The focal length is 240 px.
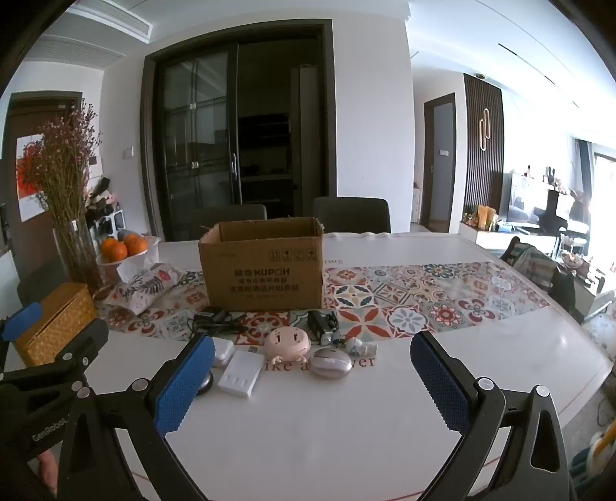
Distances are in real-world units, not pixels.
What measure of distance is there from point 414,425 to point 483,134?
10.356ft

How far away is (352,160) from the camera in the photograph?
5.076ft

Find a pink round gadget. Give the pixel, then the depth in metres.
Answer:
(287, 341), 0.340 metres

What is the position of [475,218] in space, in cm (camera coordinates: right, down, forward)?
(196.0, -56.2, 230.8)

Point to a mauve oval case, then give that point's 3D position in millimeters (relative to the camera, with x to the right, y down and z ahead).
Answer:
(331, 361), at (28, 134, 311)

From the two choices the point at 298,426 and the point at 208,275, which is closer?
the point at 298,426

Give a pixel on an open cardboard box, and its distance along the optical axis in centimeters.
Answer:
(264, 265), 41.9 centimeters

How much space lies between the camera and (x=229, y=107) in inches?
56.04

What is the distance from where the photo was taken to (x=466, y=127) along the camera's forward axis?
6.720 ft

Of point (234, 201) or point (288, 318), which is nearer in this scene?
point (288, 318)

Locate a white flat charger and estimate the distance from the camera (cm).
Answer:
(240, 373), 30.4 cm

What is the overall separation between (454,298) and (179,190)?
2006 millimetres

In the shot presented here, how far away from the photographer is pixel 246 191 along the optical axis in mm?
1841

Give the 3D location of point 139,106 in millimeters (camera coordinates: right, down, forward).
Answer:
(-1424, -1313, 1233)

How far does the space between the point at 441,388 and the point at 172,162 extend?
6.984 ft

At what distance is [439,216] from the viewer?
3.443 m

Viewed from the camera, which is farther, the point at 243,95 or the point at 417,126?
the point at 417,126

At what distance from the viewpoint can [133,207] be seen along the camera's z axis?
1.602 meters

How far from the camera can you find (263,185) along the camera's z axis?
72.66 inches

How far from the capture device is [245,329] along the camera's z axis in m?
0.411

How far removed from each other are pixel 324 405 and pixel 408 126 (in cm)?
181.9
